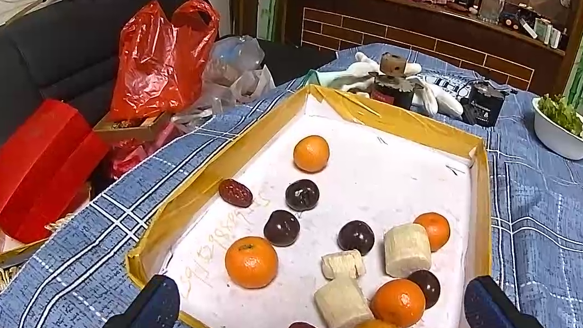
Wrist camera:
Q1. If the orange citrus fruit at (252, 261) were moved halfway toward the small dark round fruit at (356, 236), would it then be right of the small dark round fruit at (356, 236) in the camera's view?
A1. No.

Q2. Is the red plastic bag at (164, 55) most distant from the left or right edge of the photo?
A2. Right.

Q3. Would a block dropped immediately to the image-right of the small dark round fruit at (356, 236) crowd the space between the small dark round fruit at (356, 236) and the orange citrus fruit at (252, 261)?
A3. No.

